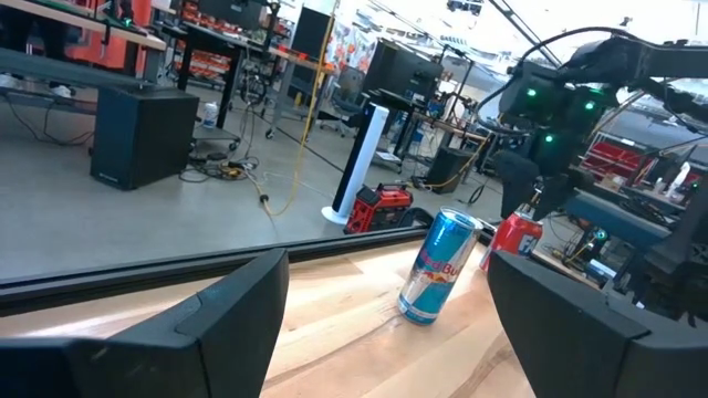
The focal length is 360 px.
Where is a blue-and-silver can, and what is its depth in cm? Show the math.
Pixel: (438, 265)
Opposite edges: (418, 256), (458, 276)
Size in the image = √((458 - 418)² + (276 - 256)²) = 45 px
Actual size ≈ 4.9 cm
Depth = focal length · actual size / size in the image = 360 · 4.9 / 45 = 39.2 cm
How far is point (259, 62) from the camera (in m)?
3.518
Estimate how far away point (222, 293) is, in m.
0.074
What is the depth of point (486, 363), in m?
0.394
